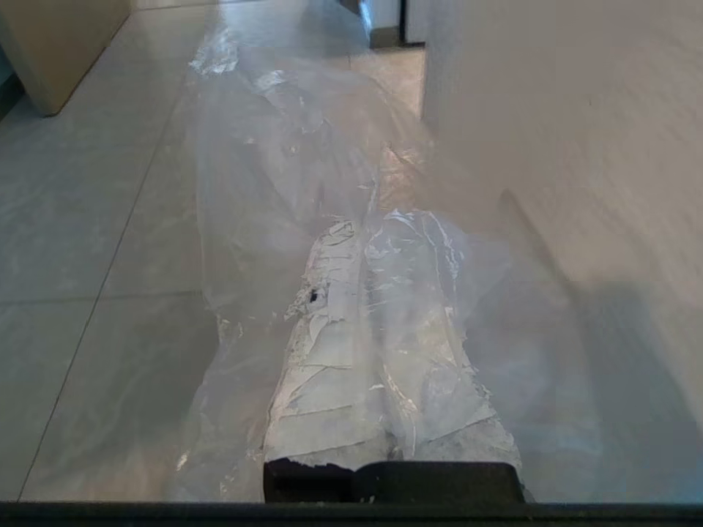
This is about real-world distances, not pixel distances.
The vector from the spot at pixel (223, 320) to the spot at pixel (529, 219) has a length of 0.72 metres.
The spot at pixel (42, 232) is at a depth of 1.14 metres.
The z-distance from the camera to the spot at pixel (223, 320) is 0.93 metres.
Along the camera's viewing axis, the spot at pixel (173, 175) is 1.29 metres out.
